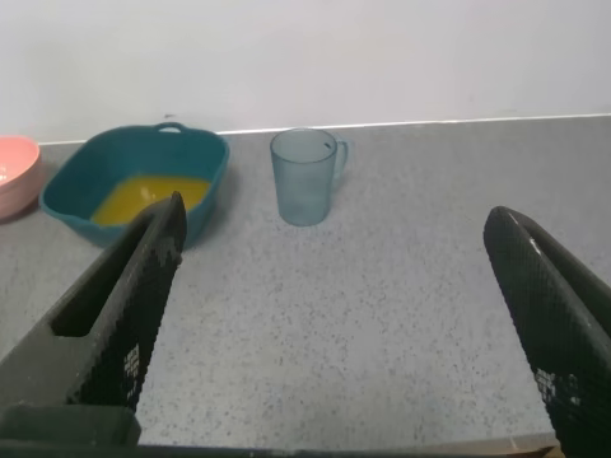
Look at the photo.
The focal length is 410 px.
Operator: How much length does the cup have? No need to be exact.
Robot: 13 centimeters.
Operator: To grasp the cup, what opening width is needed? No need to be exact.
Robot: 8 centimeters.
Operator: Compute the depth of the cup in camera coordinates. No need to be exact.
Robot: 51 centimeters.
